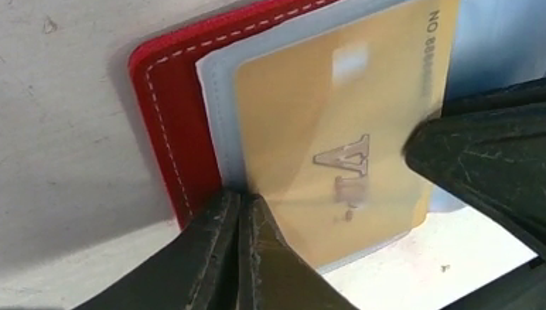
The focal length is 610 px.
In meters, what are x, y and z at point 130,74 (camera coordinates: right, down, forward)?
(-0.027, -0.015, 0.115)

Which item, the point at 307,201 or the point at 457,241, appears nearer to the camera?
the point at 307,201

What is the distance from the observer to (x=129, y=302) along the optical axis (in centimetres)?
8.1

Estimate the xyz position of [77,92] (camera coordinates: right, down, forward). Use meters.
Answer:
(-0.036, -0.012, 0.113)

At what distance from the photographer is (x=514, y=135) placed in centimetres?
14.5

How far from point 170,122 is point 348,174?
0.182 ft

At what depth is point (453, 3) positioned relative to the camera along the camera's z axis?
0.460 ft

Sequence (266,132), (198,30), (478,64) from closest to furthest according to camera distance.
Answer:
(198,30) < (266,132) < (478,64)

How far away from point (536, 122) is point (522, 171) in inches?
0.55

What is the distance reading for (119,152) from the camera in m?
0.127

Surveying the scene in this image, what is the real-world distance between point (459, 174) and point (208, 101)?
0.230ft

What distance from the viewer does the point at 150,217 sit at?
0.476 feet

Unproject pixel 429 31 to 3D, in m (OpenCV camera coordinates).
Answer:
(0.036, -0.028, 0.141)

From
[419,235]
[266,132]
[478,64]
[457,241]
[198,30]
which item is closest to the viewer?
[198,30]

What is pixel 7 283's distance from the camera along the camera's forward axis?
0.136 m

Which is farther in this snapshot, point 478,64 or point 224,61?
point 478,64

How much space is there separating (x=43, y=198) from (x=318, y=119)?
6.3 cm

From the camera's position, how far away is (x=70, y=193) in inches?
5.03

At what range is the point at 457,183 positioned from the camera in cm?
15.8

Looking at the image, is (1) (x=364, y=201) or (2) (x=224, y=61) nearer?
(2) (x=224, y=61)

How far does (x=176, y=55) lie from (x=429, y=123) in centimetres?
7.3

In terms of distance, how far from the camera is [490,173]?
0.153m
